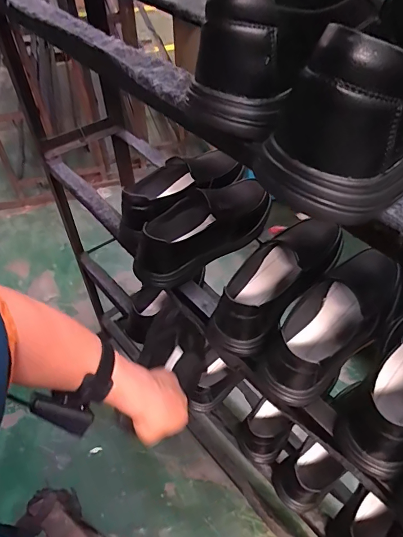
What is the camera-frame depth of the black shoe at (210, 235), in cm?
60.6
